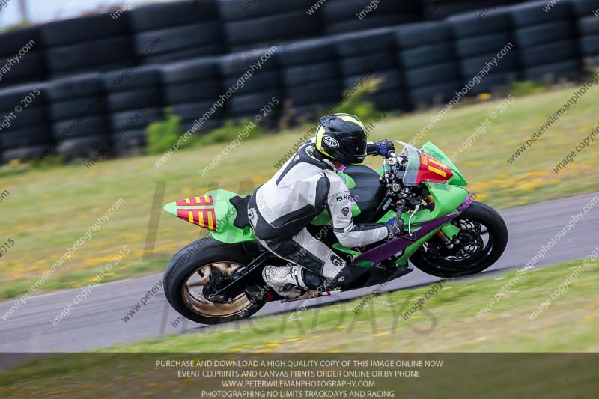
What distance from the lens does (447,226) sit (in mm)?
6273

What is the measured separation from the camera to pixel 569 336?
15.4 feet

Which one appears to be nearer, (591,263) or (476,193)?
(591,263)

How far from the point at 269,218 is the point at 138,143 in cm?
935

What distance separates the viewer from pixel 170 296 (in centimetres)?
630

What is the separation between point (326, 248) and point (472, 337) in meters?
1.62

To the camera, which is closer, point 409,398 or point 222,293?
point 409,398

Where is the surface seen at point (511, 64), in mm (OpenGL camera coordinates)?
(4208, 2696, -14484)

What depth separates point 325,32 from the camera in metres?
15.0

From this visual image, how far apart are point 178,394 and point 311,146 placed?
2269mm

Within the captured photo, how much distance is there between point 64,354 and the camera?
21.0 feet

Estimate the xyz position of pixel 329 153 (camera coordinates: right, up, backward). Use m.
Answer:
(0.24, 0.37, -5.89)

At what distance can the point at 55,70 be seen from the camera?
14.7 metres

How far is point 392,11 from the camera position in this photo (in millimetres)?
15031

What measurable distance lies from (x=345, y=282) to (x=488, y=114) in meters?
8.48

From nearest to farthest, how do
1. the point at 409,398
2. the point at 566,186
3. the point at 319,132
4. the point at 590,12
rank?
the point at 409,398 < the point at 319,132 < the point at 566,186 < the point at 590,12

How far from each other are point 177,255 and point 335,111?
8.61 metres

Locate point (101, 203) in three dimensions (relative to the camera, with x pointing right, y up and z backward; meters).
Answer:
(-3.31, -0.08, -12.16)

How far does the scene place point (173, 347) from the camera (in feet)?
19.7

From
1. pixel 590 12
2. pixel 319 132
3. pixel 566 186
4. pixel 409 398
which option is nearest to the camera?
pixel 409 398

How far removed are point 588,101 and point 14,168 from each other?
36.4 ft

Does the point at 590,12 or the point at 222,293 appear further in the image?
the point at 590,12

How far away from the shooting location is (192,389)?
501 cm
